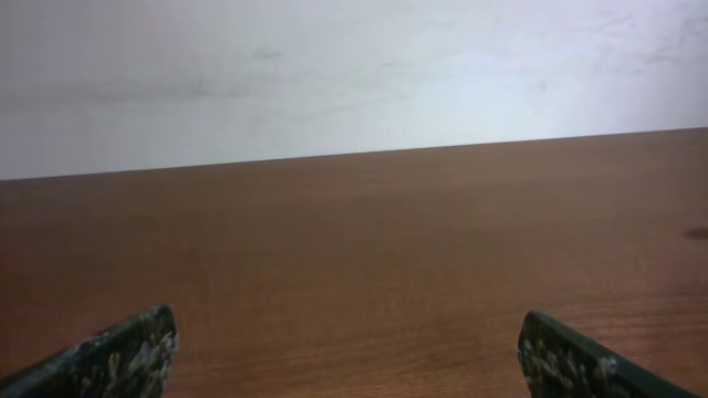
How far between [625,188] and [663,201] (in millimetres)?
44

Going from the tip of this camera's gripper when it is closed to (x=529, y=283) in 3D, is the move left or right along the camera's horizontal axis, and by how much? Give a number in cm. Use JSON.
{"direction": "right", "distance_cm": 16.9}

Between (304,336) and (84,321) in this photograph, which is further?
(84,321)

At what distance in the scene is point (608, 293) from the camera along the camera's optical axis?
1.074 feet

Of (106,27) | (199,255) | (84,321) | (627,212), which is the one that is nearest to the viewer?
(84,321)

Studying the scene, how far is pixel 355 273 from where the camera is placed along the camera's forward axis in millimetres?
364

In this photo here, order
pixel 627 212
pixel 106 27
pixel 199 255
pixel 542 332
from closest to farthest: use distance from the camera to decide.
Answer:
pixel 542 332 → pixel 199 255 → pixel 627 212 → pixel 106 27

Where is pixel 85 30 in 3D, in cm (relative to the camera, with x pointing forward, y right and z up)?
(50.2, -38.0, 23.9)

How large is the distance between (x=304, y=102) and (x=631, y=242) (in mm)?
476

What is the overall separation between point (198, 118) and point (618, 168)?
664 mm

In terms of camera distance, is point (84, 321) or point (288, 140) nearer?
point (84, 321)

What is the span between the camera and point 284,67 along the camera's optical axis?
0.553 metres

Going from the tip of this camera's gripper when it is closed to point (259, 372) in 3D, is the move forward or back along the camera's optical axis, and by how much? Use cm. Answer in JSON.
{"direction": "forward", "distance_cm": 17.5}

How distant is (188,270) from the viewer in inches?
14.77

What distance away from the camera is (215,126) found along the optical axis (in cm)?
58.5

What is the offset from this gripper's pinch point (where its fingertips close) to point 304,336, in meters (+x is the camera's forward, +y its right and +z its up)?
(0.202, -0.041, -0.080)

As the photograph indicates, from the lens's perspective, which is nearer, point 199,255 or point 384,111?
point 199,255

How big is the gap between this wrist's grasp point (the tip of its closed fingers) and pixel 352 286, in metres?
0.256

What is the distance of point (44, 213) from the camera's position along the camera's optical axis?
486 mm

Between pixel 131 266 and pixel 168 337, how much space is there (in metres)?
0.350

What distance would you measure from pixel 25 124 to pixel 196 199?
313 millimetres

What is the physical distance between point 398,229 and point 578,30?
456 millimetres

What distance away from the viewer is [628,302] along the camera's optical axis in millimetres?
318

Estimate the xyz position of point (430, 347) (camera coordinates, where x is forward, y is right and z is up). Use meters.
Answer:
(0.284, 0.060, -0.118)

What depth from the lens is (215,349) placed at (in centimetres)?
28.8

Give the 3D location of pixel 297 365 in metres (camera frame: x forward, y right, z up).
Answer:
(0.275, -0.045, -0.128)

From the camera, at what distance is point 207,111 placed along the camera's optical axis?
1.877ft
